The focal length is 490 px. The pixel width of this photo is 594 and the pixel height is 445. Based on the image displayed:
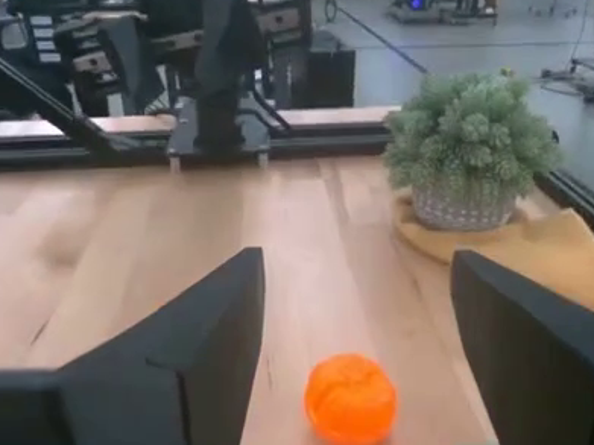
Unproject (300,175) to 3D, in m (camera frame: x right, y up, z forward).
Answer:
(0.004, 0.057, 0.586)

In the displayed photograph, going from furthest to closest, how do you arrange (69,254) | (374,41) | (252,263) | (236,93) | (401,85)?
(374,41) → (401,85) → (236,93) → (69,254) → (252,263)

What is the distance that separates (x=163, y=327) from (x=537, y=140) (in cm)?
38.5

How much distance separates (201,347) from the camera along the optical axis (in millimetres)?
65

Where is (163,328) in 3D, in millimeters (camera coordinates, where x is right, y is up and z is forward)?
(-18, -15, 70)

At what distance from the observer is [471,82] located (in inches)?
15.92

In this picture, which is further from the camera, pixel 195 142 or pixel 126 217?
pixel 195 142

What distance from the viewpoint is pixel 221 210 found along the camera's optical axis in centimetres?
51.8

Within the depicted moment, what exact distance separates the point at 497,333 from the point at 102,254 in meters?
0.424

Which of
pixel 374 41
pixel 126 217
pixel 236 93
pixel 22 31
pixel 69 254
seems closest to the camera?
pixel 69 254

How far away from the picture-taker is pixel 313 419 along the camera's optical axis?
0.899 ft

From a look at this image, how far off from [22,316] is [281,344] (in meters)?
0.201

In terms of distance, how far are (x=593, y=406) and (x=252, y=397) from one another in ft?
0.901

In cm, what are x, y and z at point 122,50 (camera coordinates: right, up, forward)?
(-13.1, 13.0, 36.8)

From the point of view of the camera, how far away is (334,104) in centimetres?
252.2

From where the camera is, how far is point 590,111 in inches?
130.71

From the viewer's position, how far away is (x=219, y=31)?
363mm

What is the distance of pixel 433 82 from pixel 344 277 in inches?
7.37

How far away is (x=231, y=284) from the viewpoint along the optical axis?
0.279 feet

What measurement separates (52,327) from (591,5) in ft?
17.859

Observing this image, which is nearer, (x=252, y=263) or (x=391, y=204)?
(x=252, y=263)

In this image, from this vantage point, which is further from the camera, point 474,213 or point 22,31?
point 22,31

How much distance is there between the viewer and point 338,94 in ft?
8.196
